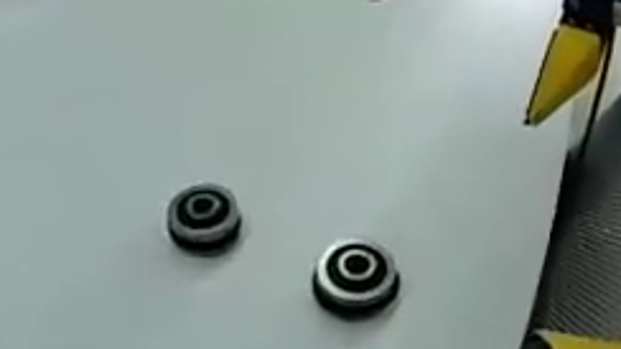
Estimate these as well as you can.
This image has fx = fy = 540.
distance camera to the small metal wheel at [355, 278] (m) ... 0.255
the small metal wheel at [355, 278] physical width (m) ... 0.042
